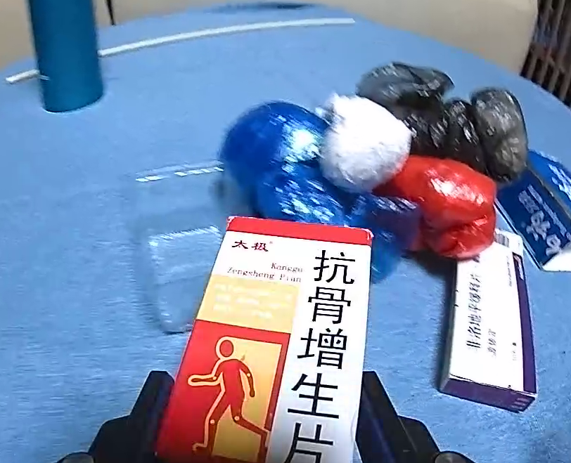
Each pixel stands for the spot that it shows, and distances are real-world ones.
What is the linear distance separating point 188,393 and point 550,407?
19.4 centimetres

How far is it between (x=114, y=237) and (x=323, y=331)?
173mm

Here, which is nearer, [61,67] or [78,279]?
[78,279]

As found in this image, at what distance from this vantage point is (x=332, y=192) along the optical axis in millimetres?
227

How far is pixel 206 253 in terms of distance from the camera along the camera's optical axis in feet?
0.789

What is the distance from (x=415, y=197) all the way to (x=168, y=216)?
0.147 meters

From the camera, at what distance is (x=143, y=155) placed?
312 millimetres

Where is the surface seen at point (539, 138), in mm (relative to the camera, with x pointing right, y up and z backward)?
(302, 116, -442)

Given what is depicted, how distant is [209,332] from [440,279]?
6.95 inches

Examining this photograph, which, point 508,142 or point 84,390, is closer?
point 84,390

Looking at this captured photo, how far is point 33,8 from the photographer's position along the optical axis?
0.988 feet

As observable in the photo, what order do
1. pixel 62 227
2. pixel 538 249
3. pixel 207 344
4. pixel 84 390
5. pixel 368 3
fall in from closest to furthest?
pixel 207 344, pixel 84 390, pixel 62 227, pixel 538 249, pixel 368 3

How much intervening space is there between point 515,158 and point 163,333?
0.236 m

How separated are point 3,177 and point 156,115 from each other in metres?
0.145

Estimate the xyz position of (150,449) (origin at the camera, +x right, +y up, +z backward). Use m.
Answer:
(-0.029, -0.047, -0.082)

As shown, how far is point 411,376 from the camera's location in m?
0.193

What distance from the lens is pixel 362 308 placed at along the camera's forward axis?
4.58 inches

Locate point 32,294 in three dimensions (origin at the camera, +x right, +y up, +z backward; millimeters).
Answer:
(-135, -32, -202)

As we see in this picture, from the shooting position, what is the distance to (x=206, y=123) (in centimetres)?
36.0

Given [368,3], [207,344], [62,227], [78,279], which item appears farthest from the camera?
[368,3]

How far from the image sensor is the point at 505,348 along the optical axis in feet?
0.629

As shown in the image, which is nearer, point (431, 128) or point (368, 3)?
point (431, 128)

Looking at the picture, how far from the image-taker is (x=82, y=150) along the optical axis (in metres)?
0.313
